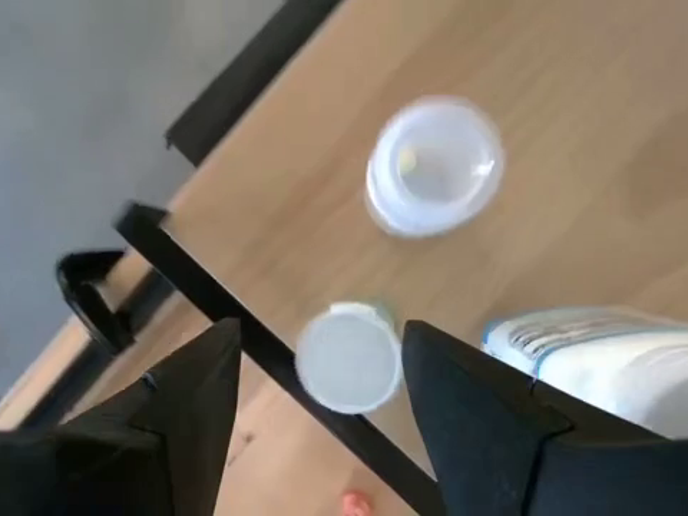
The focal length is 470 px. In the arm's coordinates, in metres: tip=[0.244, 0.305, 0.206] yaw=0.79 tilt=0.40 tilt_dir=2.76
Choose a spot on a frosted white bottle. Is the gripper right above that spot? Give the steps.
Frosted white bottle: pixel (650, 366)
Going straight down, the gripper lands at: (344, 315)
Gap right in the image ≈ 0.066 m
Gap up in the image ≈ -0.002 m
Image right, in the arm's axes = (cos(yaw), sin(yaw)) = (cos(0.79), sin(0.79)) = (0.704, 0.710)
Image up, in the arm's axes = (-sin(yaw), cos(yaw)) = (-0.710, 0.704)
Move = gap right × image right + gap up × image up = 0.066 × (0.704, 0.710) + (-0.002) × (-0.710, 0.704) = (0.048, 0.045) m
Target = tip + move = (0.244, 0.305) + (0.048, 0.045) = (0.292, 0.350) m
Length of the move = √(0.048² + 0.045²) = 0.066 m
Lined up (within 0.02 m)? 0.066 ≥ 0.02, so no
